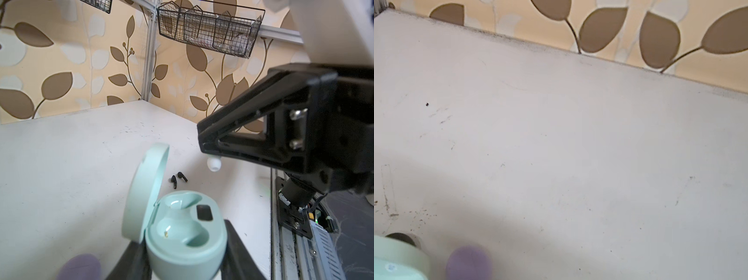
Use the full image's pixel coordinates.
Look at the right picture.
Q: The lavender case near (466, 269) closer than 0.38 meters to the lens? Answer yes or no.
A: yes
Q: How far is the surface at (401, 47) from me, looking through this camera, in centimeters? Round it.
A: 57 centimeters
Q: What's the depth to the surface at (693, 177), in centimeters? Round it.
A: 45 centimeters
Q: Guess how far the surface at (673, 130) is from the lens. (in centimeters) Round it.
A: 52 centimeters
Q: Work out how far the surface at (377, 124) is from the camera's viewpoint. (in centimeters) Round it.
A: 42 centimeters
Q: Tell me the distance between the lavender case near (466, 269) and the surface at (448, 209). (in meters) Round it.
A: 0.09 meters
